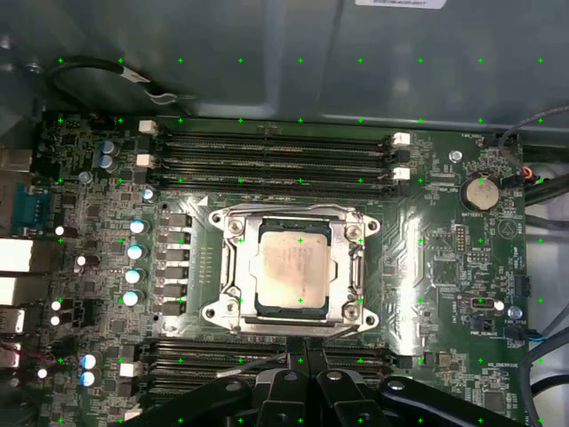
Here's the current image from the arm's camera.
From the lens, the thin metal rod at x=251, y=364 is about 0.20 m away.
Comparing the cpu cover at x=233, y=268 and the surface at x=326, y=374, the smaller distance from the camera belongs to the surface at x=326, y=374.
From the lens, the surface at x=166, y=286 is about 0.20 m away.
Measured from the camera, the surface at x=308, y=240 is 0.20 m away.
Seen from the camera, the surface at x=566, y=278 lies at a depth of 0.23 m.
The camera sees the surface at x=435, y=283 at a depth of 0.21 m.
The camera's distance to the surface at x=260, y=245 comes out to 0.20 m.
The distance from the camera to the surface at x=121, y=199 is 0.21 m.
